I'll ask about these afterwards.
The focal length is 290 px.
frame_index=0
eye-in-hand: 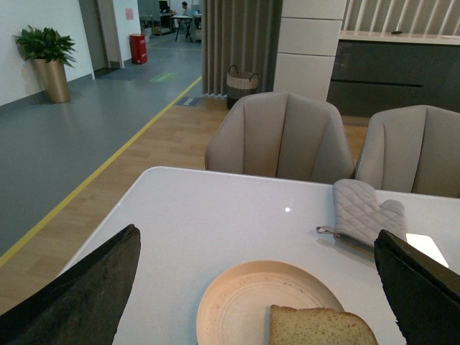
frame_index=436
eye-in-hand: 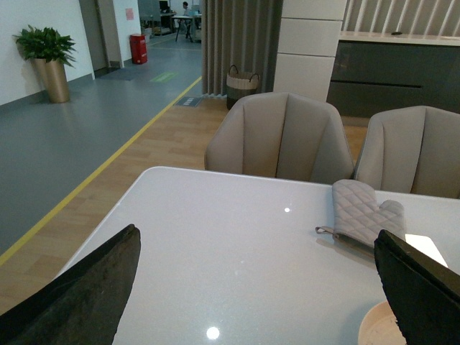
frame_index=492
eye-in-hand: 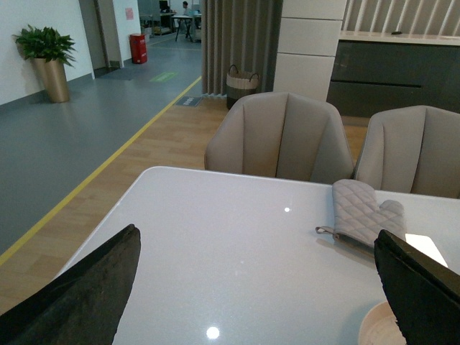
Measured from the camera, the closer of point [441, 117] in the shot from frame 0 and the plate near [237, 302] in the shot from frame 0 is the plate near [237, 302] in the shot from frame 0.
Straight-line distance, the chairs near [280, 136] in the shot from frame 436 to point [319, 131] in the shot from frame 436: 11.7 cm.
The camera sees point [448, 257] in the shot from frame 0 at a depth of 56.6 cm.
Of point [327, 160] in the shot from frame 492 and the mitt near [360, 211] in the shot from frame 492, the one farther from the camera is point [327, 160] in the shot from frame 492.
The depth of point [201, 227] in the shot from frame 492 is 63.0 cm.
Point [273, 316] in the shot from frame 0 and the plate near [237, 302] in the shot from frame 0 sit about 6.9 cm from each other.
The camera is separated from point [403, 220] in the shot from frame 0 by 61.7 cm.
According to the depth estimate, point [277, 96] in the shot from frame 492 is 87.1 cm from the camera.
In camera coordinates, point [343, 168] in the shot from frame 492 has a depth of 83.9 cm.
